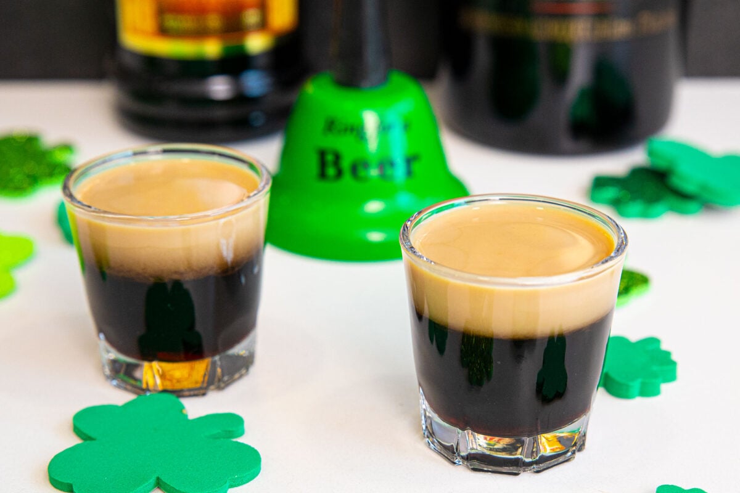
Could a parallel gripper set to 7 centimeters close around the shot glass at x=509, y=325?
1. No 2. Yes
2. Yes
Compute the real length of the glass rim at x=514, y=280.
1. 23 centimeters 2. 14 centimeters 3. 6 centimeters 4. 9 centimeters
3. 6 centimeters
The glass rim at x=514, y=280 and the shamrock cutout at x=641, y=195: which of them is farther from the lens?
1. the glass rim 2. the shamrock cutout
2. the shamrock cutout
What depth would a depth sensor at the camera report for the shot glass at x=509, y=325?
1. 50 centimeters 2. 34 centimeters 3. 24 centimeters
2. 34 centimeters
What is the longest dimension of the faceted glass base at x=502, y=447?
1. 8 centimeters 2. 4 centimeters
2. 4 centimeters
